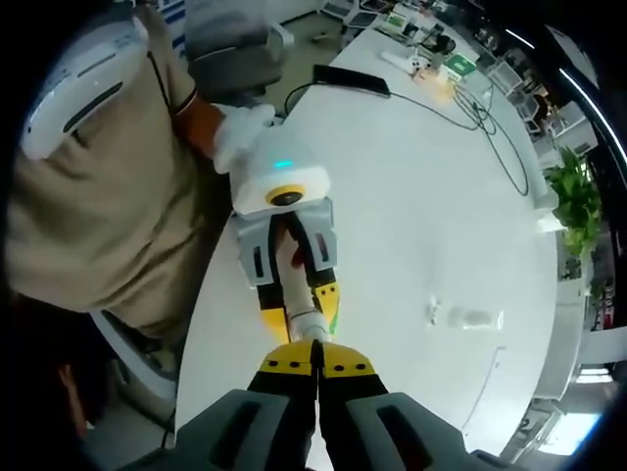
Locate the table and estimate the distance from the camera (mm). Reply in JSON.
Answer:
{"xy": [411, 216], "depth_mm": 293}

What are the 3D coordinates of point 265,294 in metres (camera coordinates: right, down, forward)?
(-0.047, 0.043, 0.168)

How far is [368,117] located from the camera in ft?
1.05

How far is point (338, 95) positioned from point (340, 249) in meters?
0.29

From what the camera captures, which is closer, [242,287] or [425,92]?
[242,287]

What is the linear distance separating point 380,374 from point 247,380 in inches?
6.80

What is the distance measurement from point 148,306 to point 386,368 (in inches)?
12.99

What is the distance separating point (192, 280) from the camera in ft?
0.79

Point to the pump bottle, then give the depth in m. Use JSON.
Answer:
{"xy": [294, 285], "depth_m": 0.234}

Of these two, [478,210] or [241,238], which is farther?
[478,210]

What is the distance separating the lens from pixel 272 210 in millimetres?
169

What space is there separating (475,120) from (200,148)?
76.0cm

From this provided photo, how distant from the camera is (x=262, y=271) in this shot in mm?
169

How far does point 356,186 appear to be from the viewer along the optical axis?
0.919 ft

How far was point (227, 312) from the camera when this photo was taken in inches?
8.25

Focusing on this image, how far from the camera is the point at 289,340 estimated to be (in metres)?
0.17

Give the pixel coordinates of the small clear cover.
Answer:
[468,318]

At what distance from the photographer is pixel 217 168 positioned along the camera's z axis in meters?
0.12

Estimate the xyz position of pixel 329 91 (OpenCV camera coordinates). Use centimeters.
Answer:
(1.5, -28.1, 31.4)

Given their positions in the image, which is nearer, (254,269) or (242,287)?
(254,269)
